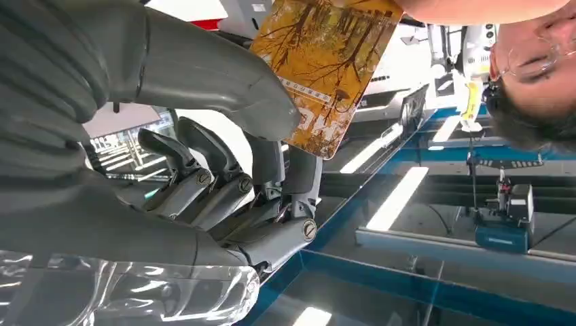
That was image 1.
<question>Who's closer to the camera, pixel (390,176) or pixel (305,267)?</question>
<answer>It looks like pixel (305,267) is nearer.</answer>
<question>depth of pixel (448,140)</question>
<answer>Maybe 3.79 meters.</answer>
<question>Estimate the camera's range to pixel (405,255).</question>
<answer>About 2.31 meters.</answer>
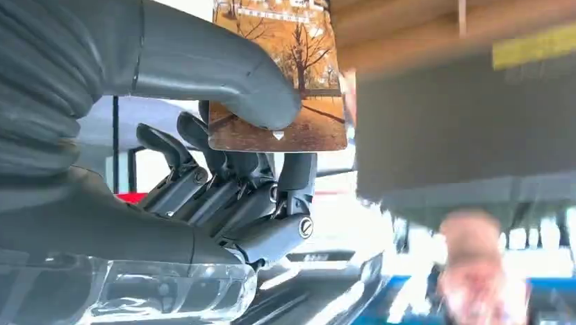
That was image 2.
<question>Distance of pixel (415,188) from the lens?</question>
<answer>Maybe 0.27 meters.</answer>
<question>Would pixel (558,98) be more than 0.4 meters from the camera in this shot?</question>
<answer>no</answer>
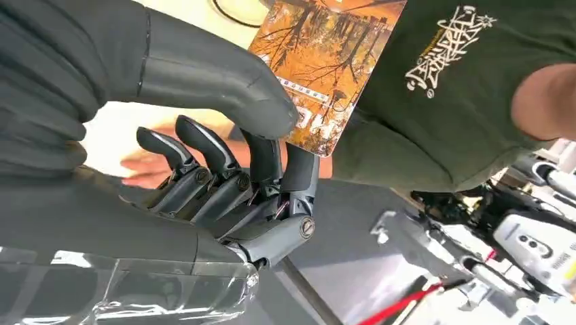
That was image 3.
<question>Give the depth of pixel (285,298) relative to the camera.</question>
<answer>Roughly 1.26 meters from the viewpoint.</answer>
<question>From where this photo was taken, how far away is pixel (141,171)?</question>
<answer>It's 0.48 meters away.</answer>
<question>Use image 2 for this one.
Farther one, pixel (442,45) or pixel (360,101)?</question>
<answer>Pixel (360,101) is deeper.</answer>
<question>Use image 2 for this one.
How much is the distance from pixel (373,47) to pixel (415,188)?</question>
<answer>Somewhere around 0.13 meters.</answer>
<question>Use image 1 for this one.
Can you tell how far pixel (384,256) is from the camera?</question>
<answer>Somewhere near 2.39 meters.</answer>
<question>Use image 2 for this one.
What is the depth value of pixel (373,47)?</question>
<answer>That's 0.22 meters.</answer>
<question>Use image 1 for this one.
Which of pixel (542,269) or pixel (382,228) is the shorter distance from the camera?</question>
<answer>Should be pixel (542,269).</answer>
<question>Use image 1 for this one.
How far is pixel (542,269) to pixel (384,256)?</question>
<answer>Around 1.00 meters.</answer>
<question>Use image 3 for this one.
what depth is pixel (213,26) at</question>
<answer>That's 0.44 meters.</answer>
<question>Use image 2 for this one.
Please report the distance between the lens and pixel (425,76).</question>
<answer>0.31 meters, roughly.</answer>
